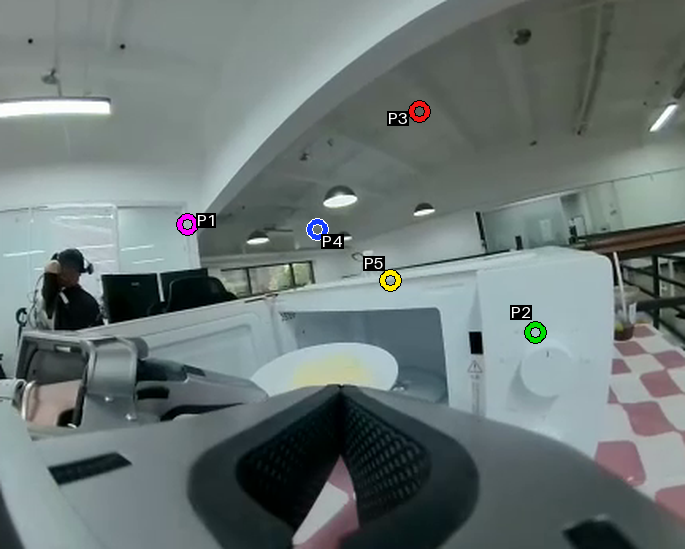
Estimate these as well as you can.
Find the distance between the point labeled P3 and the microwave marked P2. 3.7 m.
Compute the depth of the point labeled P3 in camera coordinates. 2.9 m.
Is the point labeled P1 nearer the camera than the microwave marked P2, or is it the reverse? The microwave marked P2.
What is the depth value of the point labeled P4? 6.0 m.
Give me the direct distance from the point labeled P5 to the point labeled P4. 5.9 m.
